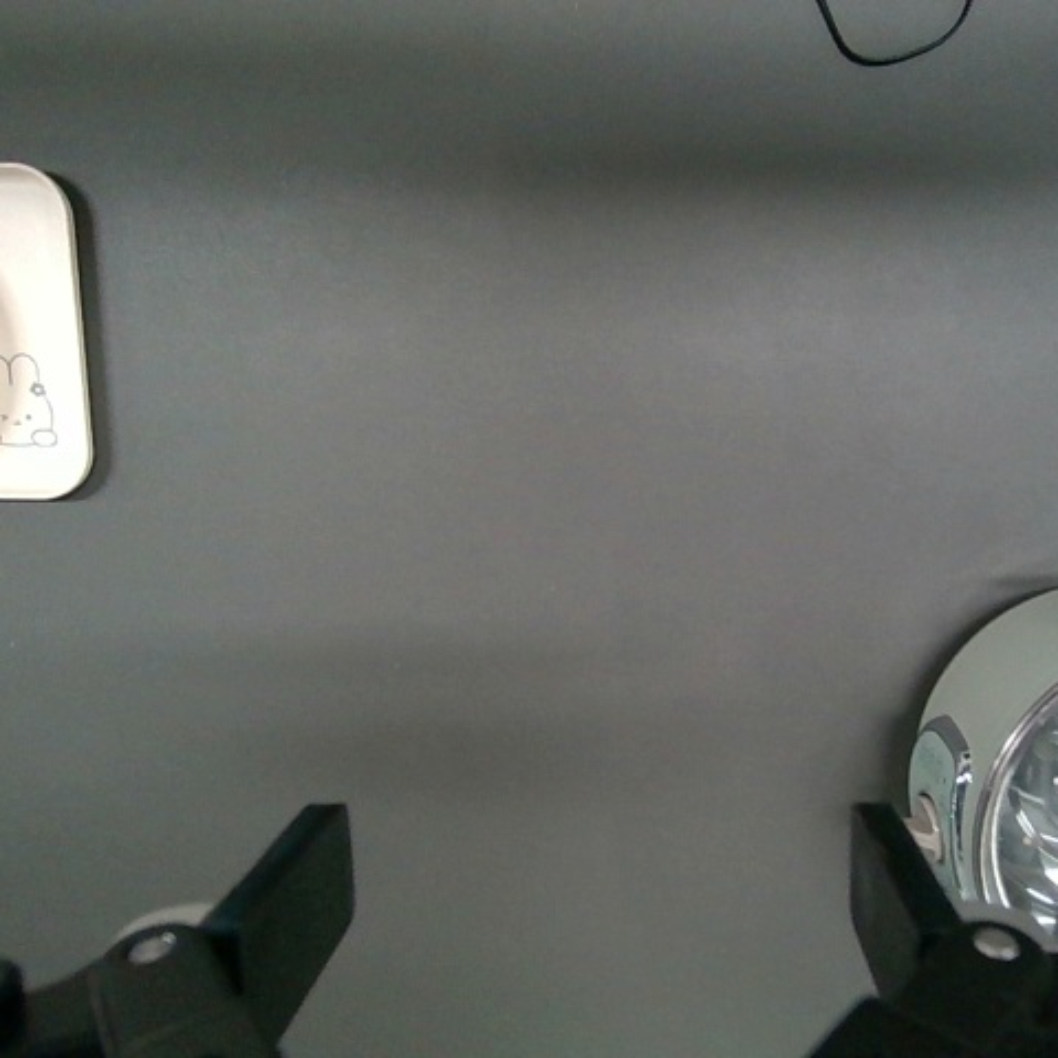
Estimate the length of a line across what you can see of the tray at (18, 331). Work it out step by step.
Physical size ≈ 22.5 cm
Edges: (12, 164), (12, 499)
Size in pixels = 499 - 164 = 335 px
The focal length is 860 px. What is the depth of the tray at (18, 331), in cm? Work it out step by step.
Depth = focal length · physical size / size in pixels = 860 · 22.5 / 335 = 57.8 cm
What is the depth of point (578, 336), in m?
0.572
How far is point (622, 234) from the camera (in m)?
0.563
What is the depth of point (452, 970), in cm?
63.4
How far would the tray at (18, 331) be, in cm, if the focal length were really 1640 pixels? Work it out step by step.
Depth = focal length · physical size / size in pixels = 1640 · 22.5 / 335 = 110.1 cm
